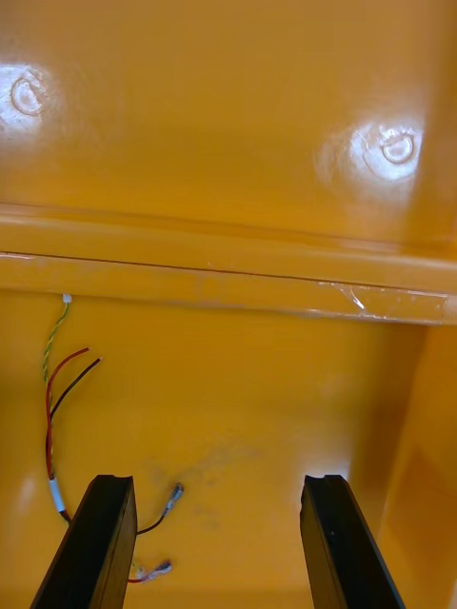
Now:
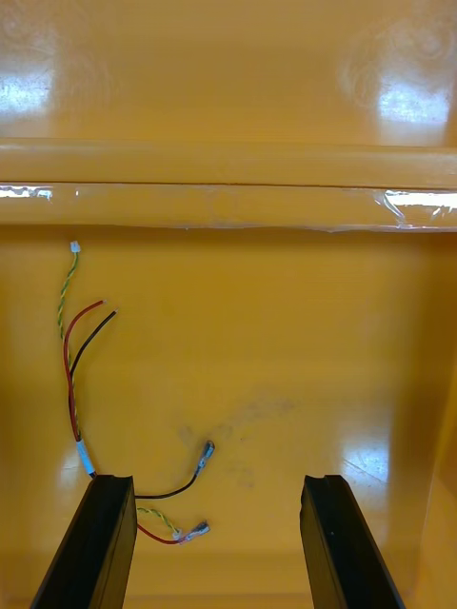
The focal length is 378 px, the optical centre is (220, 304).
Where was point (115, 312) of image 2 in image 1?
[100, 359]
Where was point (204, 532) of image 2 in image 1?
[167, 571]
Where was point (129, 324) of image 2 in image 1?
[112, 372]
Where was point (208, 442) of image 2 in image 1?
[178, 485]
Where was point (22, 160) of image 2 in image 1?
[34, 236]
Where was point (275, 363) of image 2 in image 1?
[245, 414]
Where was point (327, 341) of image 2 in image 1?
[293, 396]
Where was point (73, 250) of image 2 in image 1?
[65, 300]
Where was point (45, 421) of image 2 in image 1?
[19, 458]
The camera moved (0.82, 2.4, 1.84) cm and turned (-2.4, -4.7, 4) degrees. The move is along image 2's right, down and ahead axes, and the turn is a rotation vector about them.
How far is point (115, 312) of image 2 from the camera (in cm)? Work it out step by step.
Match in image 1: (100, 359)
Lens distortion: small
Corrected for the turn = (100, 359) rotated by (2.4, 4.7, -4) degrees = (137, 349)
Shift in y = 349 - 312 = 37 px
Pixels from centre = 349 - 304 = 45 px
Depth = (focal length * move down - pixels from centre * move ahead) / shift = (378 * 2.4 - 45 * 1.84) / 37 = (907.2 - 82.8) / 37 = 824.4 / 37 = 22.3 cm
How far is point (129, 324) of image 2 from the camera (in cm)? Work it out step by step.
Match in image 1: (112, 372)
Lens distortion: small
Corrected for the turn = (112, 372) rotated by (2.4, 4.7, -4) degrees = (150, 361)
Shift in y = 361 - 324 = 37 px
Pixels from centre = 361 - 304 = 57 px
Depth = (focal length * move down - pixels from centre * move ahead) / shift = (378 * 2.4 - 57 * 1.84) / 37 = (907.2 - 104.88) / 37 = 802.32 / 37 = 21.7 cm
